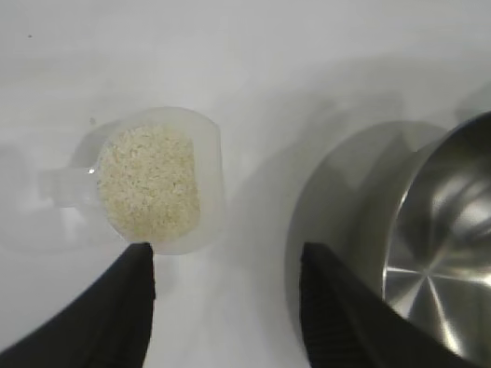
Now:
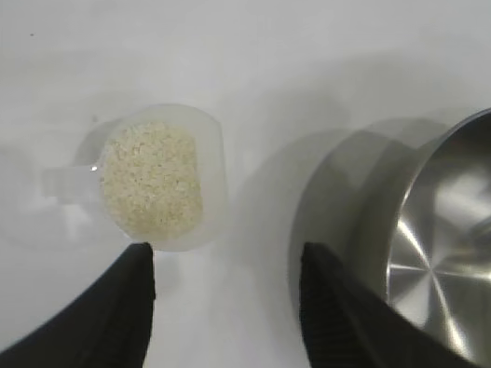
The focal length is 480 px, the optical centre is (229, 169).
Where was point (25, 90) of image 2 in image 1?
[22, 92]
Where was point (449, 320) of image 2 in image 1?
[445, 322]
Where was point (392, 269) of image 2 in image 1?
[388, 272]
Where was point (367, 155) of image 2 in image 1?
[364, 157]
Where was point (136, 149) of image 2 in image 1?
[134, 152]
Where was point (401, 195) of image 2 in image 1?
[398, 196]
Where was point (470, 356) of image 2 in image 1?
[464, 356]
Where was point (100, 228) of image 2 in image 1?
[96, 231]
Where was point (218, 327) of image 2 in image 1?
[215, 330]
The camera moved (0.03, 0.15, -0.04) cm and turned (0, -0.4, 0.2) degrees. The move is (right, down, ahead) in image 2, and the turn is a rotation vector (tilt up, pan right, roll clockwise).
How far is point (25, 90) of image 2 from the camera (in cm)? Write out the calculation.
Match in image 1: (22, 92)
Lens distortion: small
Corrected for the turn = (22, 92) rotated by (0, 0.4, -0.2) degrees = (26, 93)
Parallax in y = 93 - 90 = 3 px, too small to triangulate
Estimated depth ≈ 27.6 cm
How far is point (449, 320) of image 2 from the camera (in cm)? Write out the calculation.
Match in image 1: (445, 322)
Lens distortion: small
Corrected for the turn = (445, 322) rotated by (0, 0.4, -0.2) degrees = (450, 322)
Parallax in y = 322 - 320 = 2 px, too small to triangulate
Estimated depth ≈ 34.4 cm
